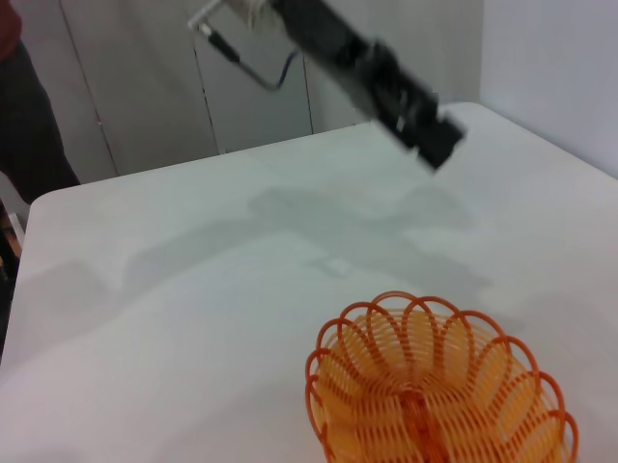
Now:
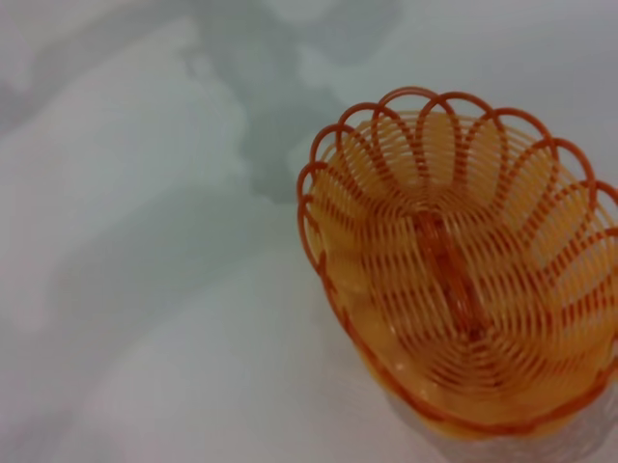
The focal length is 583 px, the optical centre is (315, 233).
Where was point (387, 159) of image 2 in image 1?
[379, 346]
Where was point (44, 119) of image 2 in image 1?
[98, 303]
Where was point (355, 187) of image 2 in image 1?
[353, 369]
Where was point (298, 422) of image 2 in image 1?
out of view
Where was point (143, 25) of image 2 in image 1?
[185, 226]
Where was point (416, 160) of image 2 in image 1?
[403, 348]
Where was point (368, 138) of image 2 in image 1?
[363, 329]
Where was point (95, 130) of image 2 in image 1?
[139, 313]
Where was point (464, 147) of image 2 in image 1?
[440, 339]
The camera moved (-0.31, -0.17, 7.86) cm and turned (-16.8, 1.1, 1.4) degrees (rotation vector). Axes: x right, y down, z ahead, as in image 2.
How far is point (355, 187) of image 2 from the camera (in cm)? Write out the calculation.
Match in image 1: (353, 369)
Lens distortion: small
Without the rotation = (353, 369) rotated by (16.8, -1.1, -1.4) degrees = (342, 195)
Disparity in x = 342 - 355 = -13 px
Pixels from centre = 342 - 315 = 27 px
Depth = (focal length × move right - pixels from centre × move ahead) / disparity = (583 × (-0.31) - 27 × 7.86) / (-13) = (-180.73 - 212.22) / (-13) = -392.95 / (-13) = 30.2 cm
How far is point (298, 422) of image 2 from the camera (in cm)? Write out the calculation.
Match in image 1: out of view, so can't triangulate
Estimated depth ≈ 27.1 cm
